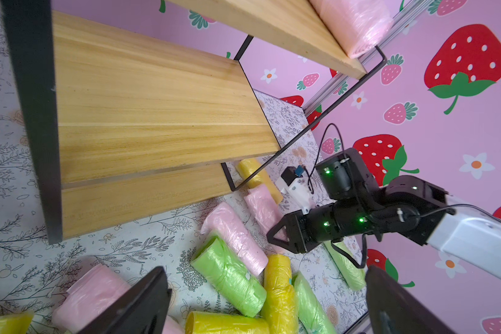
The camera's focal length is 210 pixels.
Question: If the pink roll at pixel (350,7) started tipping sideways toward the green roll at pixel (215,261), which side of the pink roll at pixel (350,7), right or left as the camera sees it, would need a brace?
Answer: left

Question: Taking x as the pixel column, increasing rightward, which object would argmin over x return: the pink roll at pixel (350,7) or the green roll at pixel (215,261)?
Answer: the green roll

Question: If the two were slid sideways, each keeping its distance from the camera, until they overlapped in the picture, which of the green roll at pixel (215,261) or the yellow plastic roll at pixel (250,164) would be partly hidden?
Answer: the yellow plastic roll

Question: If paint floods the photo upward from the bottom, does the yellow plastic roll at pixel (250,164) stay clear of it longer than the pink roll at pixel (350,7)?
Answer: no

